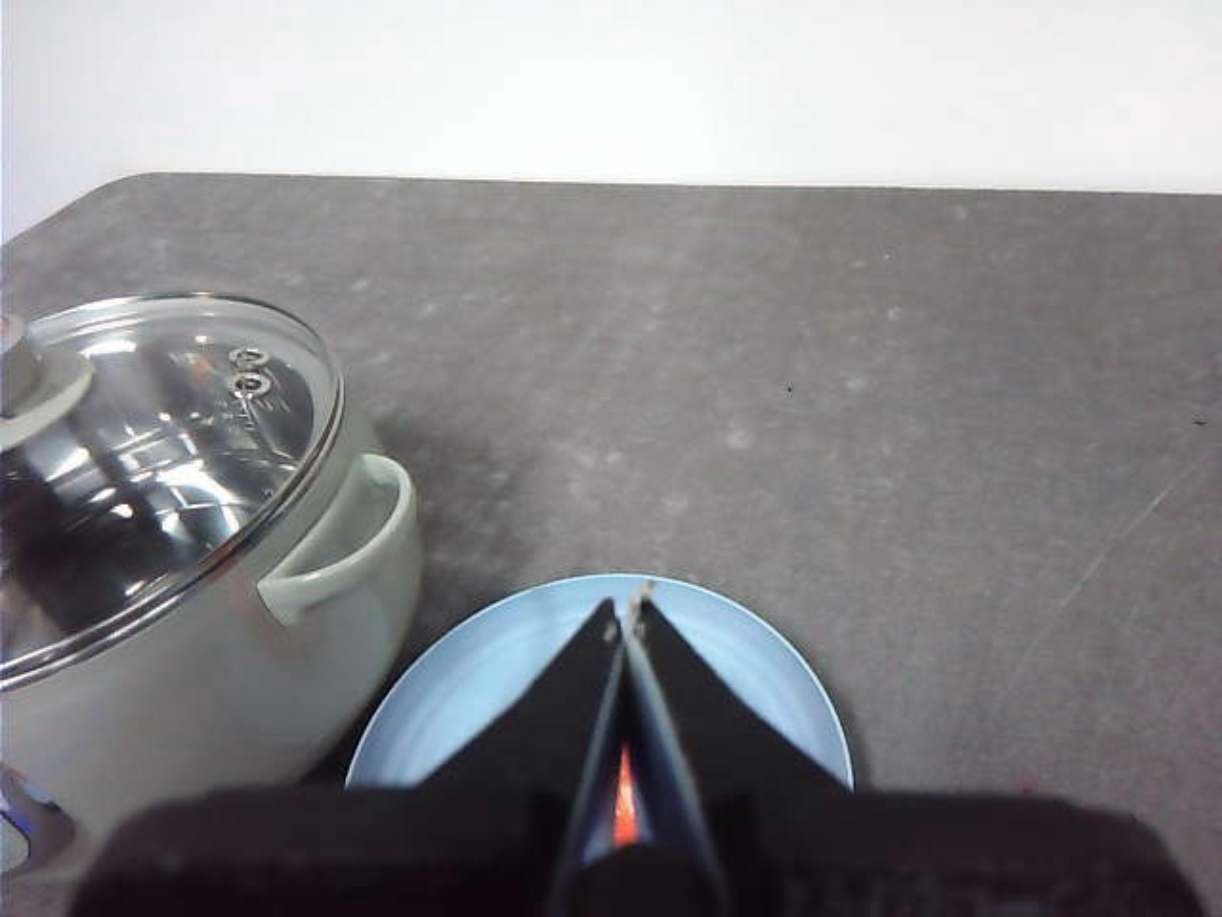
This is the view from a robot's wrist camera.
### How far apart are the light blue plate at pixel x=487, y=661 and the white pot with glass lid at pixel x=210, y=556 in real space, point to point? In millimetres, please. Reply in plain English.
The distance from the light blue plate at pixel x=487, y=661 to the white pot with glass lid at pixel x=210, y=556 is 148 mm.

